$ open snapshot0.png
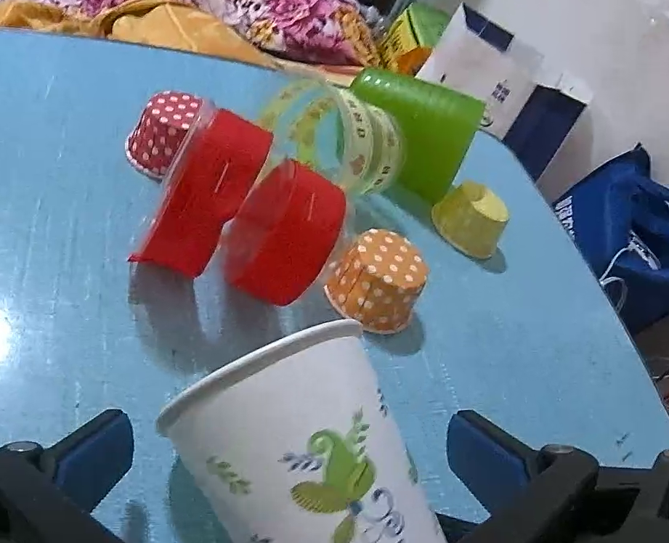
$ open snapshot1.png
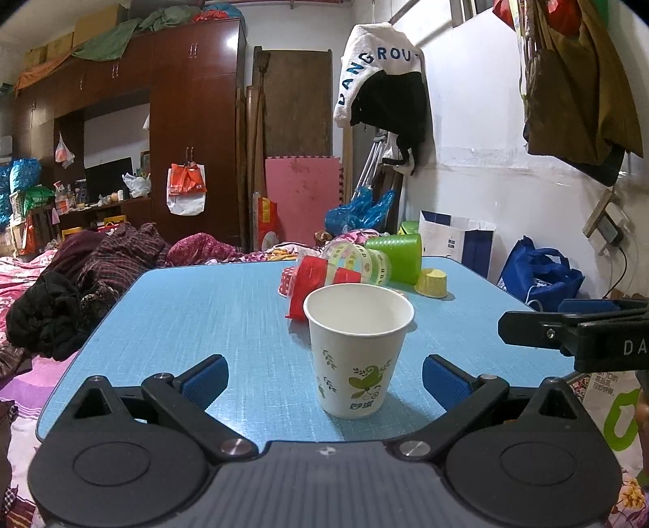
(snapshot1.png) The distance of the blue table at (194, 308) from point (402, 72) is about 1.49 m.
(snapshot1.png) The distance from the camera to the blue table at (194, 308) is 0.35 m.
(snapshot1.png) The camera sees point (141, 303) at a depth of 0.35 m.
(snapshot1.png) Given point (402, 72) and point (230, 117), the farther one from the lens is point (230, 117).
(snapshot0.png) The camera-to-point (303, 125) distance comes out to 0.26 m.
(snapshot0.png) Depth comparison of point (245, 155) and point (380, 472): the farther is point (245, 155).
